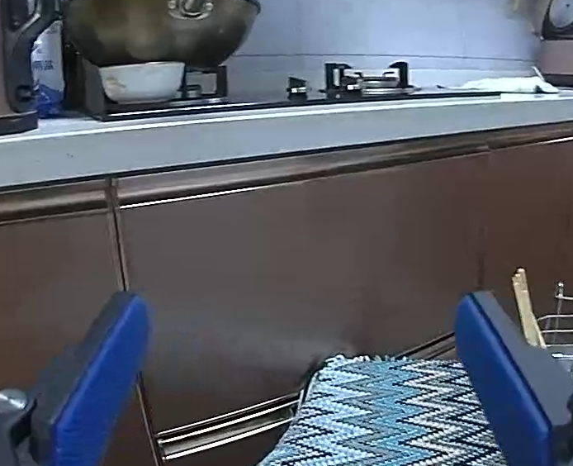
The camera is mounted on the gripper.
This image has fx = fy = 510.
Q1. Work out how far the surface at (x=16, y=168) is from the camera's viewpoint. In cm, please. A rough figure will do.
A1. 43

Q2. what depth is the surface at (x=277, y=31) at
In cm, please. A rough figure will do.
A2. 112

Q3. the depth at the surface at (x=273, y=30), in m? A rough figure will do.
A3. 1.12

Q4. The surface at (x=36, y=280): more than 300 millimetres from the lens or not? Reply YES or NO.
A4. YES.

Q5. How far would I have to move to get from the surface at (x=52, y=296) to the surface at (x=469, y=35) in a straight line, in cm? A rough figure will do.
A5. 140

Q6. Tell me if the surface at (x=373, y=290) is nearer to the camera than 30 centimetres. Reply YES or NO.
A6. NO.

